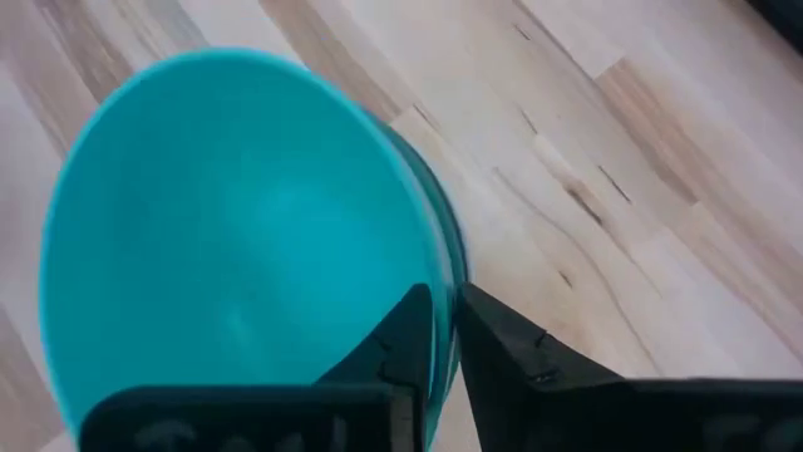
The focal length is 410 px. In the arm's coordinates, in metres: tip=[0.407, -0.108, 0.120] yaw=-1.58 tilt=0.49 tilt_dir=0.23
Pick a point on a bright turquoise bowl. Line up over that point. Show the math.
Bright turquoise bowl: at (246, 231)
Where the gripper would land: (450, 286)
Error right in the image ≈ -0.077 m
Error up in the image ≈ 0.023 m
Image right, in the arm's axes = (cos(yaw), sin(yaw)) = (cos(-1.58), sin(-1.58)) = (-0.009, -1.000)
Image up, in the arm's axes = (-sin(yaw), cos(yaw)) = (1.000, -0.009)
Move = error right * image right + error up * image up = -0.077 * (-0.009, -1.000) + 0.023 * (1.000, -0.009) = (0.024, 0.077) m
Target = tip + move = (0.407, -0.108) + (0.024, 0.077) = (0.431, -0.031) m
Distance to move = sqrt(0.024^2 + 0.077^2) = 0.081 m
Lined up before the move (within 0.02 m)? 0.081 >= 0.02, so no
